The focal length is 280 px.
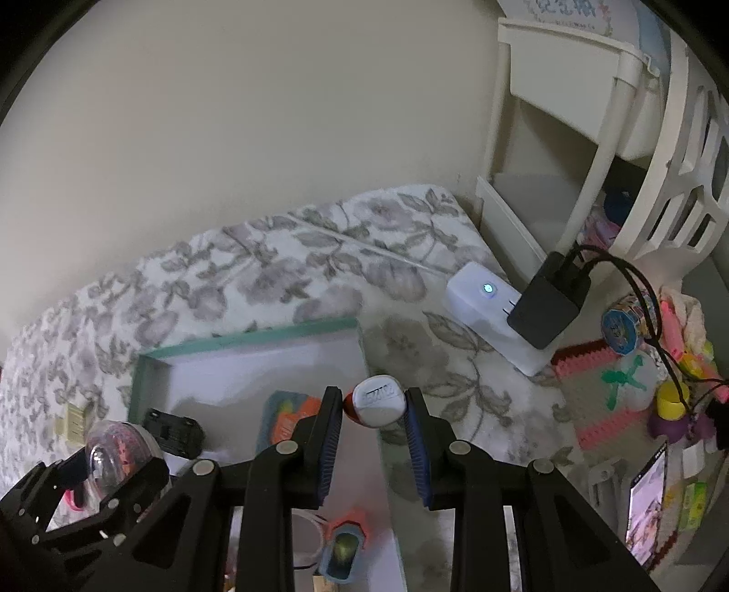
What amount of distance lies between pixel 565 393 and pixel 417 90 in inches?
15.42

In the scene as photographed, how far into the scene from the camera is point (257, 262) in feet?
1.000

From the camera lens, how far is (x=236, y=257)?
1.023 ft

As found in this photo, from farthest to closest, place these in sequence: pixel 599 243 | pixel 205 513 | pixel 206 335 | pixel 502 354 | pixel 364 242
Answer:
1. pixel 599 243
2. pixel 364 242
3. pixel 206 335
4. pixel 502 354
5. pixel 205 513

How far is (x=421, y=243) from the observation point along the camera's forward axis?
30.9 cm

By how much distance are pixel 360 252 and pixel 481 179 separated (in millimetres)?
251

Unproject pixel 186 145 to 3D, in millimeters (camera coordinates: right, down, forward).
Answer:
(-239, -229, 252)

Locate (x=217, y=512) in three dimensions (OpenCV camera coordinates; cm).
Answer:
(-3.9, 4.9, 5.2)

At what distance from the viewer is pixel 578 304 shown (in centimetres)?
14.6

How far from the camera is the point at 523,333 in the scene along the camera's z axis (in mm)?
203

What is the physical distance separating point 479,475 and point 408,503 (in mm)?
143

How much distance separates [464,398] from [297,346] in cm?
14.8

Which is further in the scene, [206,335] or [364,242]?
[364,242]

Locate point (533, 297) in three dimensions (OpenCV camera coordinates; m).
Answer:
(0.115, -0.017, 0.173)

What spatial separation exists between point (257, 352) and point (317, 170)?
0.841 ft

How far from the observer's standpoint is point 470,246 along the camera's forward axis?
0.306 m

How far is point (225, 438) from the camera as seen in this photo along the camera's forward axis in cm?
19.8

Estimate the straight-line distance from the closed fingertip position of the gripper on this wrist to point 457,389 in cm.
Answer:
11.5

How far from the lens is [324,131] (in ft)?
0.973

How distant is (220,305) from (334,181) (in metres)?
0.226

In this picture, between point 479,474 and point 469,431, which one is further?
point 469,431

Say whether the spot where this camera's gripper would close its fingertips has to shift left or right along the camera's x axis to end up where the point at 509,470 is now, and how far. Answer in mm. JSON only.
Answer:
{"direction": "right", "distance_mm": 40}

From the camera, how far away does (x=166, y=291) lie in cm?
29.2

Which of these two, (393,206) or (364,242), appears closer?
(364,242)

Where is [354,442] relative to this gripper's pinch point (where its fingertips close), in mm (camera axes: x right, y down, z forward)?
(-12, 55, 68)

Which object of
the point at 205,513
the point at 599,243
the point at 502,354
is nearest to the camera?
the point at 205,513

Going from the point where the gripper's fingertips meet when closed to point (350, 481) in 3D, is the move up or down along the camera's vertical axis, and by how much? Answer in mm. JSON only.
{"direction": "down", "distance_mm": 80}
